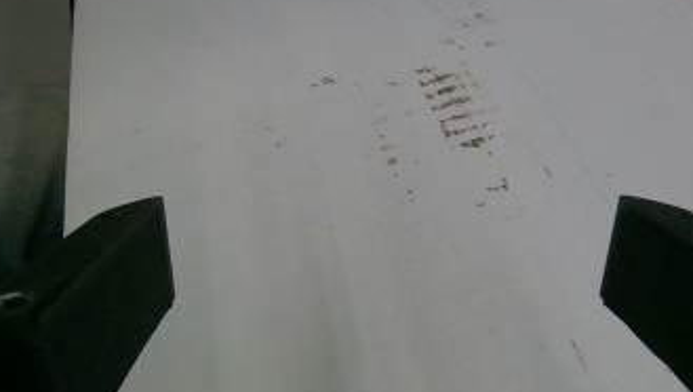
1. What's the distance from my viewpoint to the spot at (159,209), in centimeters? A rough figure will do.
Roughly 9 cm.
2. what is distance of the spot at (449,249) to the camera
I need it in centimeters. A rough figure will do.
Roughly 25 cm.
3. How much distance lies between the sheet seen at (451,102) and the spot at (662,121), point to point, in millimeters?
Roughly 142 mm.
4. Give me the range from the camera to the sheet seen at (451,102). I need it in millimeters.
Roughly 301 mm.
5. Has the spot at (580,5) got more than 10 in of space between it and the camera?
Yes.
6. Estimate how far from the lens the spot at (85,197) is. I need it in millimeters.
Roughly 250 mm.
